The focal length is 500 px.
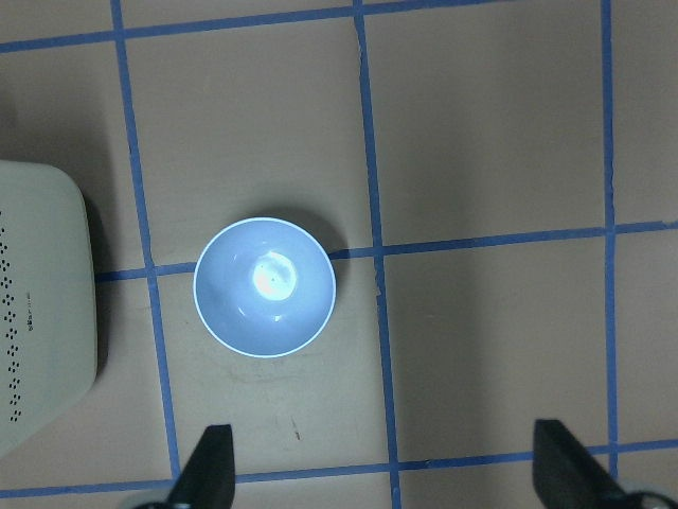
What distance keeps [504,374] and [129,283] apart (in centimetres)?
41.3

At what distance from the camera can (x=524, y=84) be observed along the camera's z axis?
487 mm

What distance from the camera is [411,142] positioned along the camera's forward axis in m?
0.497

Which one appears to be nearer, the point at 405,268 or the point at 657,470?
the point at 405,268

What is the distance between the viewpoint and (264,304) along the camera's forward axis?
1.715 ft

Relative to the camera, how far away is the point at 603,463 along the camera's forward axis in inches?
21.83

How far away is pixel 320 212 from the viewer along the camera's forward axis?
51.1cm

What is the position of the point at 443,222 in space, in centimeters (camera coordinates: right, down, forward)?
(9.8, -3.2, 51.1)

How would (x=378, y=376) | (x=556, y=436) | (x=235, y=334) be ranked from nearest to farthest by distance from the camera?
(x=556, y=436) < (x=235, y=334) < (x=378, y=376)

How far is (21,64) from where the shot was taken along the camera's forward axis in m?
0.482

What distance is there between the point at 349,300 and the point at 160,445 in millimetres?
269

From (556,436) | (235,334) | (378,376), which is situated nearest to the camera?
(556,436)

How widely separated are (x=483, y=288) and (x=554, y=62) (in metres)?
0.235

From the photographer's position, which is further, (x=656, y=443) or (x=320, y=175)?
(x=656, y=443)

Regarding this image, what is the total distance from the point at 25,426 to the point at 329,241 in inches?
12.27

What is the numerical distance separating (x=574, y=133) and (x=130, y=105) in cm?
44.2

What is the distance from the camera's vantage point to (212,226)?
514mm

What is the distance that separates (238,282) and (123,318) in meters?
0.133

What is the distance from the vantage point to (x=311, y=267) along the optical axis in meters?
0.503

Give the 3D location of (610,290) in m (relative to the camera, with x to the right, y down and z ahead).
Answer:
(0.277, 0.039, 0.521)

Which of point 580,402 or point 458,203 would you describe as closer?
point 458,203

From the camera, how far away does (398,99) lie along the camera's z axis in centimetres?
49.0

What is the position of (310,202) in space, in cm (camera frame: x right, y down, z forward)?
(-3.8, -5.2, 50.9)
